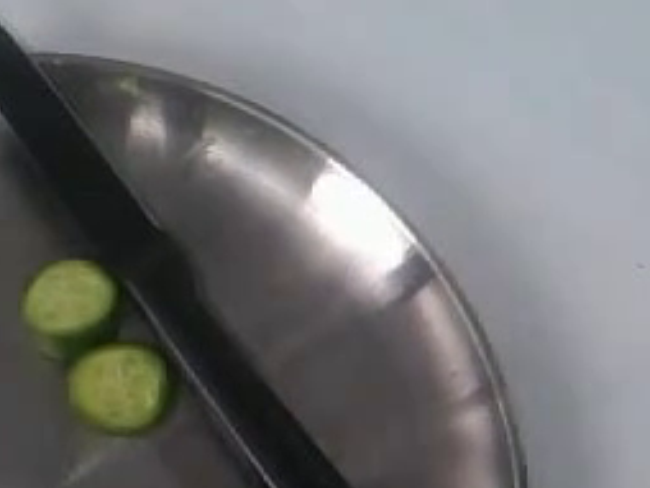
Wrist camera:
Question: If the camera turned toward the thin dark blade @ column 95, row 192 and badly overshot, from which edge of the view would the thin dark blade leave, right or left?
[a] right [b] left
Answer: [a] right

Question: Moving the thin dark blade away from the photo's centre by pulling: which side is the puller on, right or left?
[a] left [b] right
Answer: [a] left

